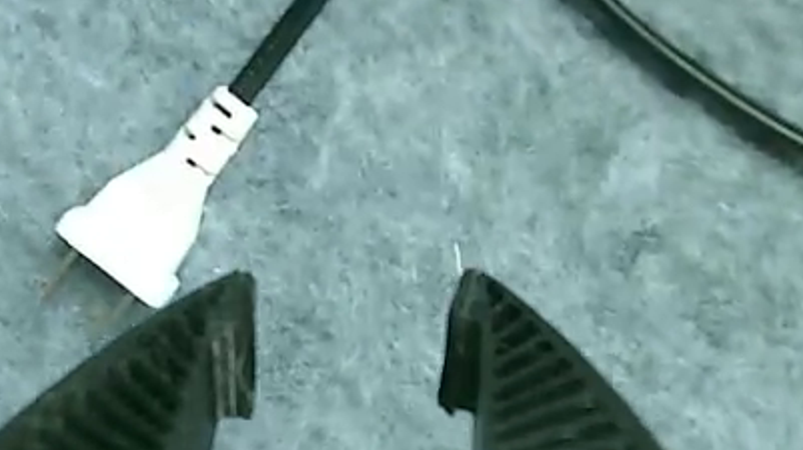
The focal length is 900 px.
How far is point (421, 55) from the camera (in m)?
0.166
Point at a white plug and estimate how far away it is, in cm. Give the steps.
Position in the image: (139, 227)
Opposite edges: (105, 271), (237, 100)
Apparent size = √((237 - 105)² + (271 - 100)²) = 216 px
Physical size ≈ 3.8 cm
Distance from the camera = focal length × physical size / apparent size = 900 × 3.8 / 216 = 15.8 cm
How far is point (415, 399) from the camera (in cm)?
17.2
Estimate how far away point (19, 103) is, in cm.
16.9
